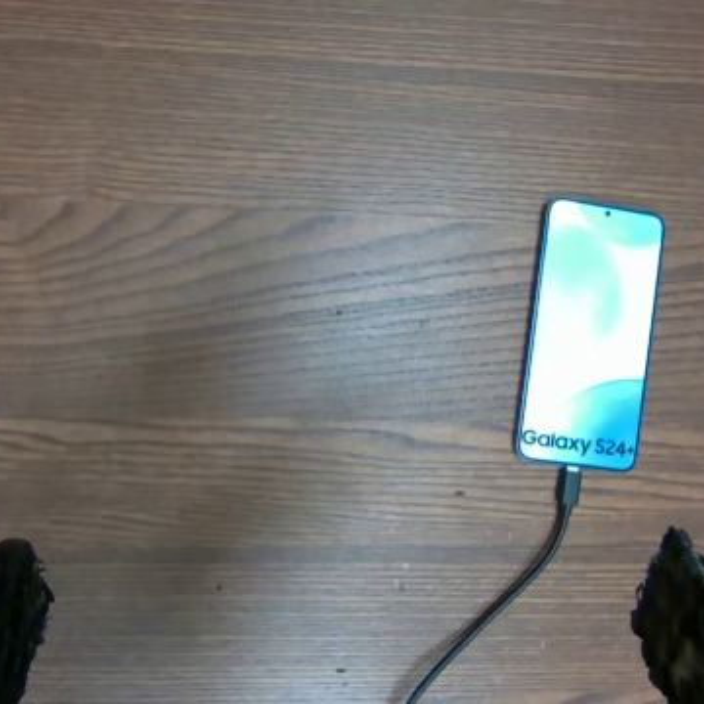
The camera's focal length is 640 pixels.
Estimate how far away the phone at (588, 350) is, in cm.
38.6
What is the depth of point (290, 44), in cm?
37.3
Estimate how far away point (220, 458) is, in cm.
36.5
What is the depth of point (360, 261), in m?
0.38
